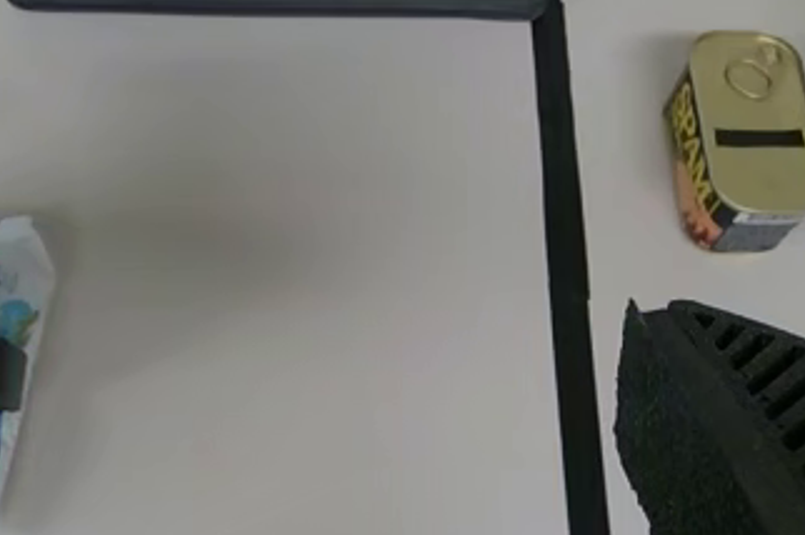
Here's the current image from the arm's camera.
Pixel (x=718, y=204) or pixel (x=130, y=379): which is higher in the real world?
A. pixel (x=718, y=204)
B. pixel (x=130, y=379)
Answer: A
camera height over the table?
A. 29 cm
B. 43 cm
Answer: B
